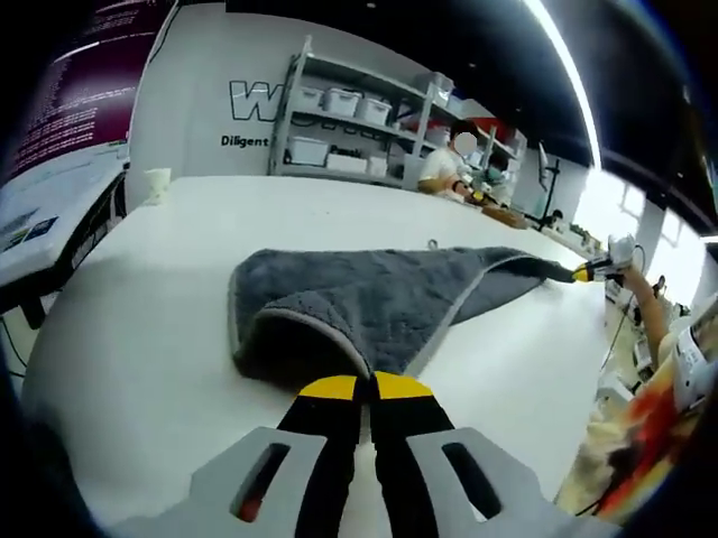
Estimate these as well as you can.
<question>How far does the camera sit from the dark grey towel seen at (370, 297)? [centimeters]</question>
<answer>Depth: 22.4 cm.</answer>
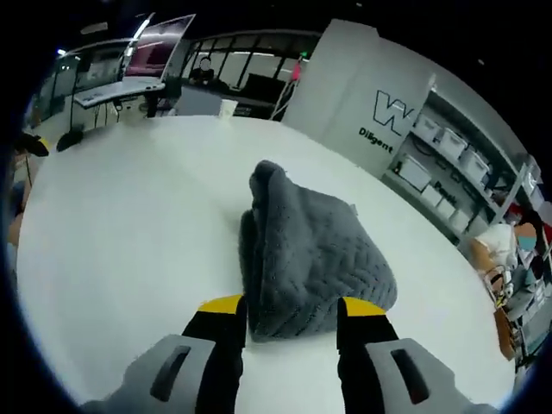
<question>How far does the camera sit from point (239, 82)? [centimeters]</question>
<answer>Depth: 343.5 cm.</answer>
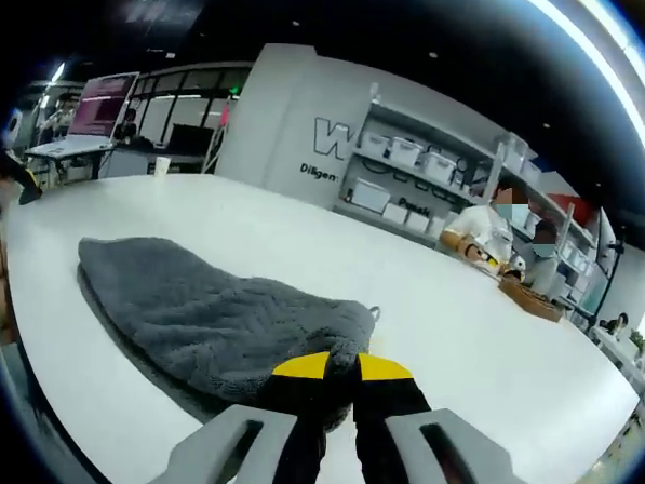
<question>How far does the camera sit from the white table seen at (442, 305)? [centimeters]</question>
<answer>Depth: 44.3 cm.</answer>
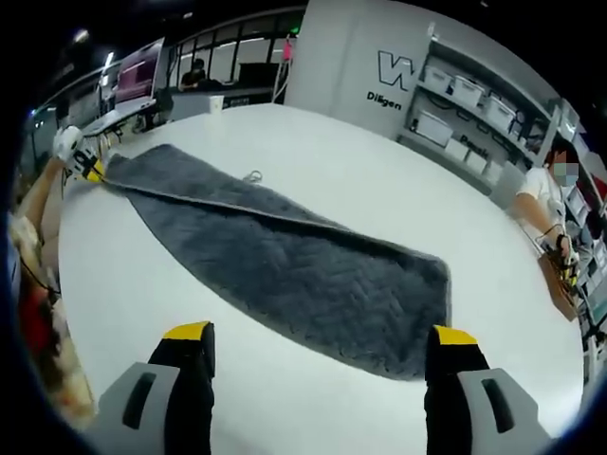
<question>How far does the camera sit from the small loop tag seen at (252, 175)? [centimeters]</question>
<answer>Depth: 36.1 cm.</answer>
